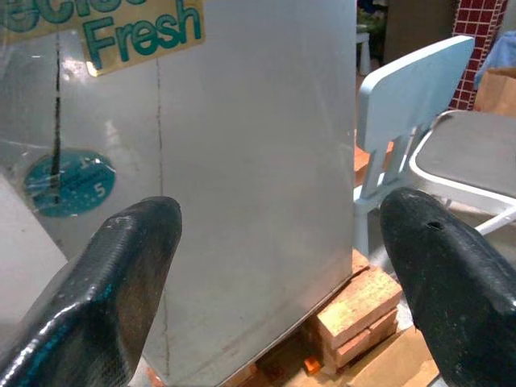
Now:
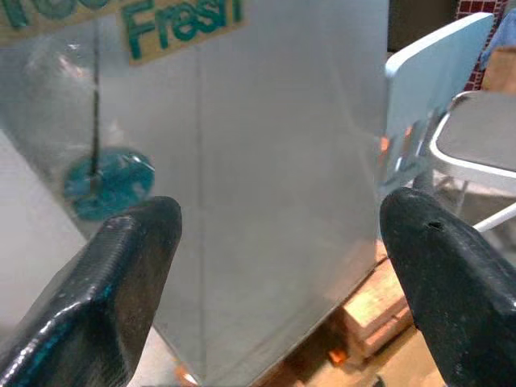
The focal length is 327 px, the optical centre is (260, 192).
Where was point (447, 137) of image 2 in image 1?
[428, 155]
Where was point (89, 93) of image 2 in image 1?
[51, 100]
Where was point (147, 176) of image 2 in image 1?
[107, 176]
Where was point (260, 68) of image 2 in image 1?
[222, 82]
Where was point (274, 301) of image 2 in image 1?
[242, 304]
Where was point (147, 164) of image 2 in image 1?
[108, 165]
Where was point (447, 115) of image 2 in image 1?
[429, 133]
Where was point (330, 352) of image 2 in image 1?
[304, 360]
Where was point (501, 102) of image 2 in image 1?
[483, 122]
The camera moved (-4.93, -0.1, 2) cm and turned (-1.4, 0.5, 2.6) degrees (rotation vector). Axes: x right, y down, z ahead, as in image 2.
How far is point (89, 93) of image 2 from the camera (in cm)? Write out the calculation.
In image 1: (51, 100)
Lens distortion: small
With the camera's turn undone = (51, 100) rotated by (1.4, -0.5, -2.6) degrees = (41, 101)
Parallax in x = 41 − 89 = -48 px
Pixels from centre = 41 − 260 = -219 px
Depth = (focal length × move right − pixels from centre × move ahead) ÷ parallax = (327 × (-4.93) − (-219) × 2) ÷ (-48) = (-1612.11 − (-438)) ÷ (-48) = -1174.11 ÷ (-48) = 24.5 cm
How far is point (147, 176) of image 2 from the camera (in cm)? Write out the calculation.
In image 1: (107, 176)
Lens distortion: small
With the camera's turn undone = (107, 176) rotated by (1.4, -0.5, -2.6) degrees = (103, 175)
Parallax in x = 103 − 147 = -44 px
Pixels from centre = 103 − 260 = -157 px
Depth = (focal length × move right − pixels from centre × move ahead) ÷ parallax = (327 × (-4.93) − (-157) × 2) ÷ (-44) = (-1612.11 − (-314)) ÷ (-44) = -1298.11 ÷ (-44) = 29.5 cm
